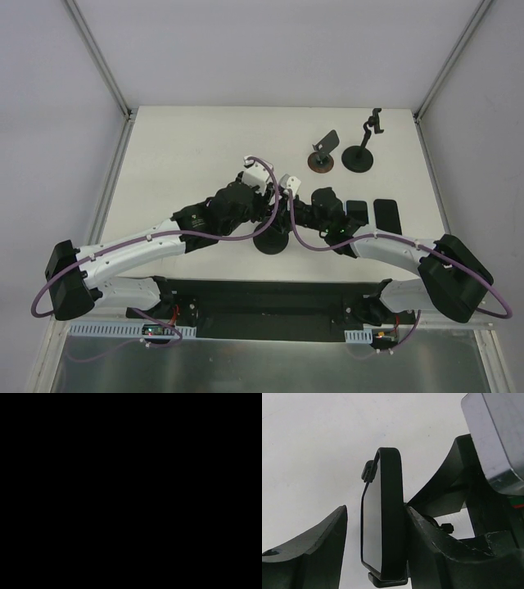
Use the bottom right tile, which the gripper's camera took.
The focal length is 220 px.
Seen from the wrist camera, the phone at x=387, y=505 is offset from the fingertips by 0.8 cm right.
